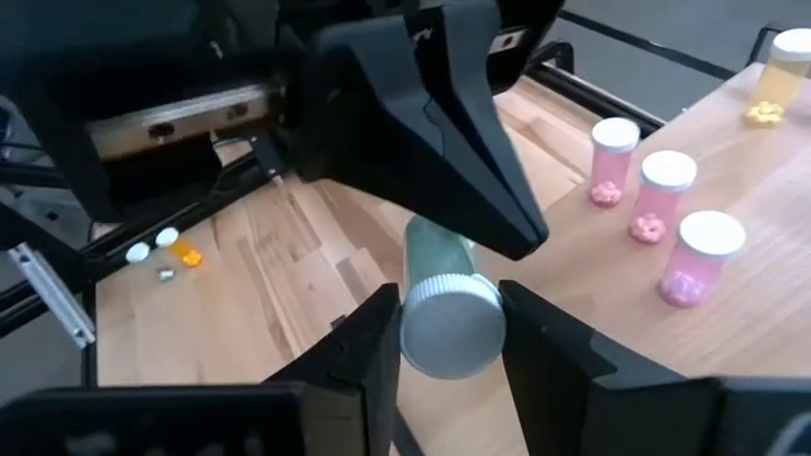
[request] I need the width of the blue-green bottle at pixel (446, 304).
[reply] roughly 2.3 centimetres
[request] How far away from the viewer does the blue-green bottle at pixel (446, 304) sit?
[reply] roughly 9.3 centimetres
